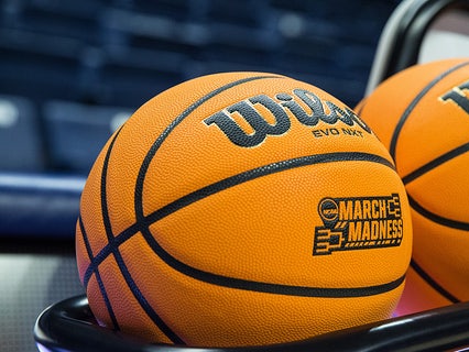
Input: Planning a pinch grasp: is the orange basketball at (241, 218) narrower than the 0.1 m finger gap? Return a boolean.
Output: False
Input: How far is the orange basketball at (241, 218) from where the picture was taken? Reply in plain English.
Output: It's about 0.68 m away.
